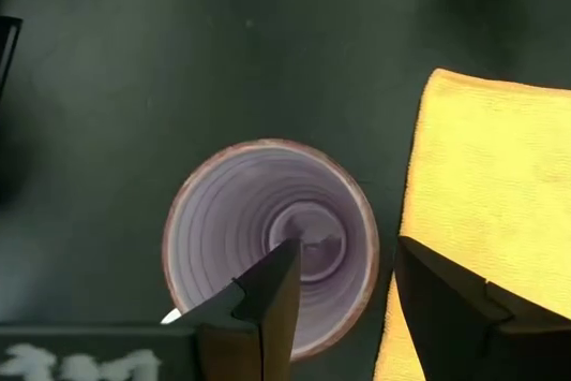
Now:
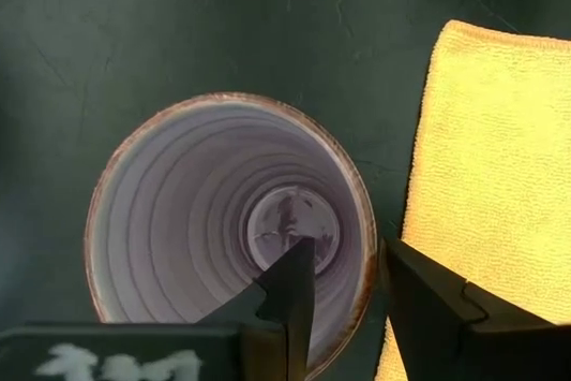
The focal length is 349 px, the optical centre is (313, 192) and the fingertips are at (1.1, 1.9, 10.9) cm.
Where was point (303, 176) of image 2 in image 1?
[316, 194]
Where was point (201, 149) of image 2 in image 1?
[242, 181]
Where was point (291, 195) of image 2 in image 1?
[306, 211]
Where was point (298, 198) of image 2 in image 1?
[312, 211]
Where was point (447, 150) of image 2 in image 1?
[435, 174]
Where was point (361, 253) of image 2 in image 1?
[366, 257]
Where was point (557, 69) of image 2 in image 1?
[524, 109]
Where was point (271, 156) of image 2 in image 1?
[291, 180]
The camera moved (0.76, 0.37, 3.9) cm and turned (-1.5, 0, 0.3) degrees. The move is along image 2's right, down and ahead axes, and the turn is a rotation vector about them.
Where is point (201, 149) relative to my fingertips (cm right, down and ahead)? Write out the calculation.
In image 1: (242, 181)
Lens distortion: small
Corrected for the turn = (242, 181) rotated by (1.5, 0, -0.3) degrees = (242, 172)
Parallax in x = 242 - 201 = 41 px
Pixels from centre = 242 - 313 = -71 px
Depth = (focal length * move right - pixels from centre * move ahead) / parallax = (349 * 0.76 - (-71) * 3.9) / 41 = (265.24 - (-276.9)) / 41 = 542.14 / 41 = 13.2 cm
Right of the camera = (x - centre x) * depth / focal length = (201 - 313) * 13.2 / 349 = -4.2 cm
Down from the camera = (y - centre y) * depth / focal length = (149 - 192) * 13.2 / 349 = -1.6 cm
From the fingertips = (right, down, depth) - fingertips = (-4.2, -1.6, 13.2) - (1.1, 1.9, 10.9) = (-5.3, -3.5, 2.3) cm
If I closed now, would that point be between the fingertips? no
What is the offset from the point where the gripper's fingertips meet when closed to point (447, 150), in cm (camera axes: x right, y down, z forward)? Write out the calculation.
In image 1: (435, 174)
Lens distortion: small
Corrected for the turn = (435, 174) rotated by (1.5, 0, -0.3) degrees = (435, 164)
Parallax in y = 164 - 150 = 14 px
Pixels from centre = 164 - 192 = -28 px
Depth = (focal length * move down - pixels from centre * move ahead) / parallax = (349 * 0.37 - (-28) * 3.9) / 14 = (129.13 - (-109.2)) / 14 = 238.33 / 14 = 17.0 cm
Right of the camera = (x - centre x) * depth / focal length = (447 - 313) * 17.0 / 349 = 6.5 cm
Down from the camera = (y - centre y) * depth / focal length = (150 - 192) * 17.0 / 349 = -2.0 cm
From the fingertips = (right, down, depth) - fingertips = (6.5, -2.0, 17.0) - (1.1, 1.9, 10.9) = (5.4, -3.9, 6.1) cm
If I closed now, would that point be between the fingertips? no
